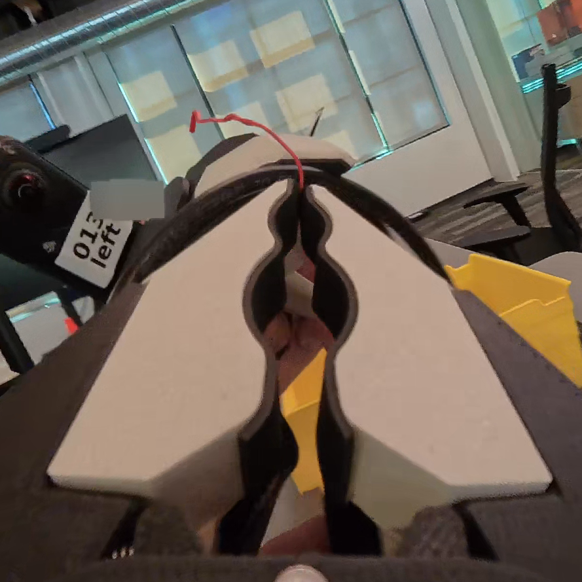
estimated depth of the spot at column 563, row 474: 67 millimeters
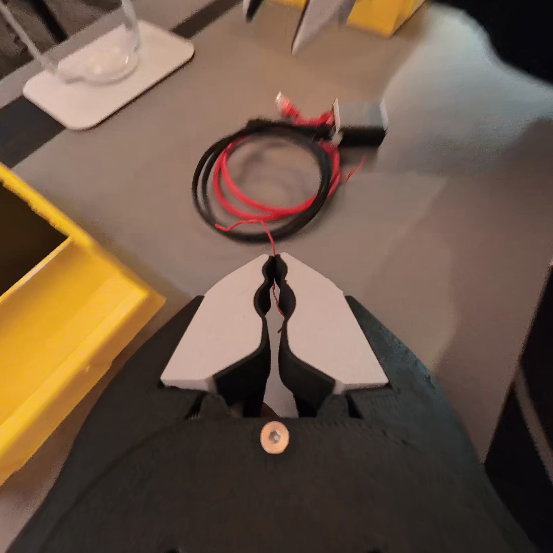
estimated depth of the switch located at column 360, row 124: 265 millimeters
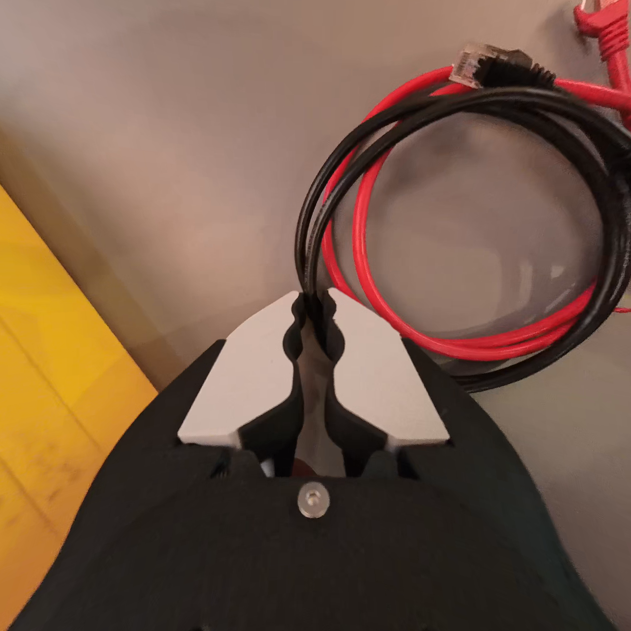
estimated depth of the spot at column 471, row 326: 140 millimeters
